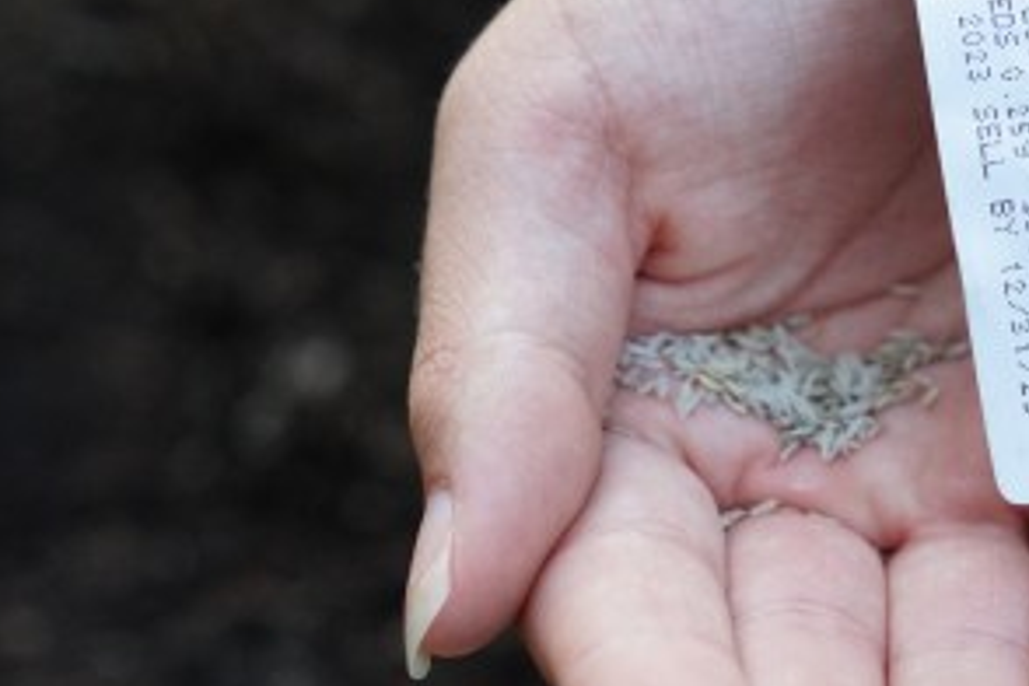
- distance from camera to the pile of seeds in palm at (x=785, y=379)?
(1) 9.3 cm
(2) 98.4 cm
(3) 20.4 cm
(4) 44.8 cm
- 4
- I need to know which is nearer the camera, the spot at (x=110, y=586) or the spot at (x=691, y=330).
(1) the spot at (x=110, y=586)
(2) the spot at (x=691, y=330)
- 2
- Work out how far the spot at (x=453, y=362) is from the camera's viewpoint.
(1) 84.3 cm
(2) 171.3 cm
(3) 20.4 cm
(4) 41.5 cm
- 4
- Estimate, in the real 3D scene, the distance from the pile of seeds in palm at (x=785, y=379) to the spot at (x=110, y=586).
(1) 11.3 cm
(2) 16.1 cm
- 2
- The spot at (x=82, y=411) is how far from the spot at (x=691, y=330)?
(1) 52.7 cm
(2) 29.8 cm
(3) 16.9 cm
(4) 9.5 cm
- 3
- Find the distance between the spot at (x=82, y=411) and the camera.
(1) 59.5 cm
(2) 98.3 cm
- 1
